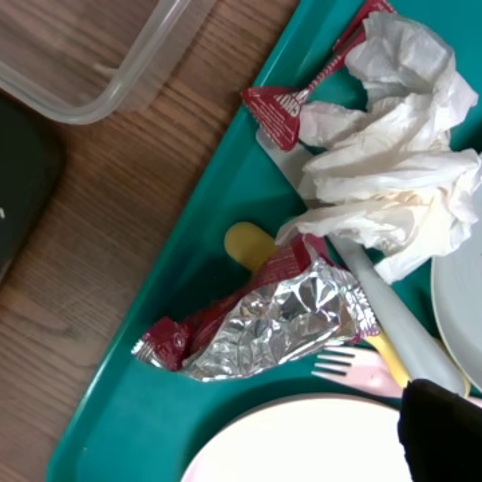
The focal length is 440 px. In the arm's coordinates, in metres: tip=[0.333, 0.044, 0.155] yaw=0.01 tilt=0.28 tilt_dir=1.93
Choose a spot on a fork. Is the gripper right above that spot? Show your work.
Fork: at (350, 366)
Going straight down, the gripper lands at: (221, 249)
Error right in the image ≈ 0.075 m
Error up in the image ≈ -0.065 m
Image right, in the arm's axes = (cos(yaw), sin(yaw)) = (cos(0.01), sin(0.01)) = (1.000, 0.010)
Image up, in the arm's axes = (-sin(yaw), cos(yaw)) = (-0.010, 1.000)
Move = error right × image right + error up × image up = 0.075 × (1.000, 0.010) + (-0.065) × (-0.010, 1.000) = (0.076, -0.064) m
Goal = tip + move = (0.333, 0.044) + (0.076, -0.064) = (0.409, -0.020) m
Length of the move = √(0.076² + (-0.064)²) = 0.099 m
Lined up (within 0.02 m)? 0.099 ≥ 0.02, so no
